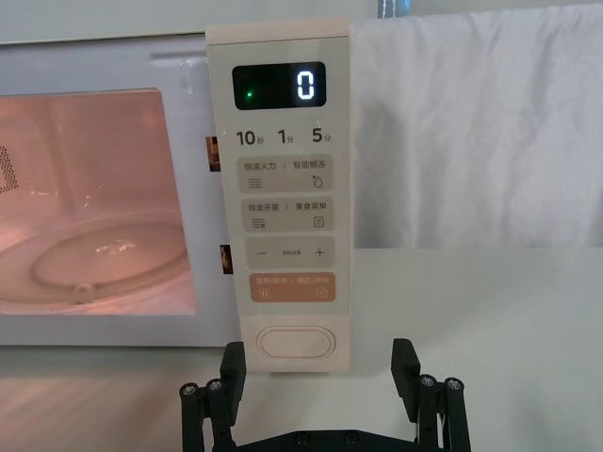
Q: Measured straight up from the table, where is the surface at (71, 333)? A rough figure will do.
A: 1 inch
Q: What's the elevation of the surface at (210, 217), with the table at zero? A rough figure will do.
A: 6 inches
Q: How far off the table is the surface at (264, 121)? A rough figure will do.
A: 8 inches
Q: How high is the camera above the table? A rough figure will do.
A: 9 inches
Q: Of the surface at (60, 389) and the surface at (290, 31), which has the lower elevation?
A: the surface at (60, 389)
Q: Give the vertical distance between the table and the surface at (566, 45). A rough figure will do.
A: 10 inches
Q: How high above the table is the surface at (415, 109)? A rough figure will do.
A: 7 inches
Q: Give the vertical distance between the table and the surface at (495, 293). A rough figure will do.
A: 0 inches
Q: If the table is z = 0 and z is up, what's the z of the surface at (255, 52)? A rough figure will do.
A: 9 inches
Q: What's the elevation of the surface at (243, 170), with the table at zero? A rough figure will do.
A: 7 inches
